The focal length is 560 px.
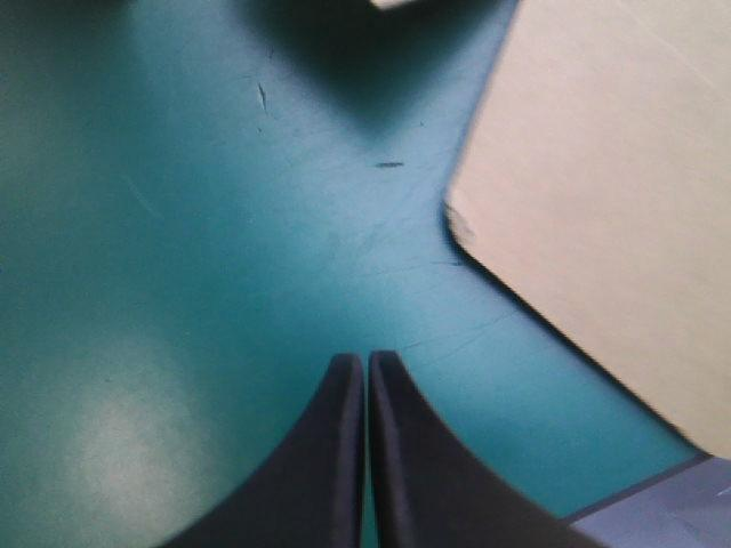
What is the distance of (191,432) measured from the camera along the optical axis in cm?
18.1

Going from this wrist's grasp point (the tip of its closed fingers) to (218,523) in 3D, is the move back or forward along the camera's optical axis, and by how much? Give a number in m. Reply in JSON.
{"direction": "back", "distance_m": 0.057}

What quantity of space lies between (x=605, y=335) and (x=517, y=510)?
137 millimetres

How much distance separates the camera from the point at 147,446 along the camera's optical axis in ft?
0.59

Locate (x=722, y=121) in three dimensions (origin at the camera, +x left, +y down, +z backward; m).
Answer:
(-0.125, -0.043, -0.197)

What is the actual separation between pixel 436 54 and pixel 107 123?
0.12m

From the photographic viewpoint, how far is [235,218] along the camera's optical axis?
0.19 meters

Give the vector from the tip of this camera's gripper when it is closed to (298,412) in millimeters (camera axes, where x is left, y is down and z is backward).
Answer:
(22, 22, -63)

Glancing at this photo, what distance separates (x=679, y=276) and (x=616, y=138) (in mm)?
51

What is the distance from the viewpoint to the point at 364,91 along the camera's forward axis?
0.20 metres

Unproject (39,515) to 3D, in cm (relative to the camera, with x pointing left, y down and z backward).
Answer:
(10.0, 8.4, -17.7)

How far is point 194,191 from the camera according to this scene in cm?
19.3

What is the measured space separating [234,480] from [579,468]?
10.9 centimetres

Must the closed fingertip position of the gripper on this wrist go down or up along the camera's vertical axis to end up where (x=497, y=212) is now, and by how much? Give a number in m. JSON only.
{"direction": "up", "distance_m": 0.043}

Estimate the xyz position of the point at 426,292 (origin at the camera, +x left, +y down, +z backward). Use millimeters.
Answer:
(-22, 16, -188)

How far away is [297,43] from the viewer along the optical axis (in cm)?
20.1

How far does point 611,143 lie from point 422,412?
145 millimetres

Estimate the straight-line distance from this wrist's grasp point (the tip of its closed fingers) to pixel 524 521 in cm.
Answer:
6.1

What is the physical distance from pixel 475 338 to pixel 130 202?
12.4 cm

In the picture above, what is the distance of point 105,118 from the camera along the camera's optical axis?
19.7cm

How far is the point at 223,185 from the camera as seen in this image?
193 mm

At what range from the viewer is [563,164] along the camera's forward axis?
0.640ft
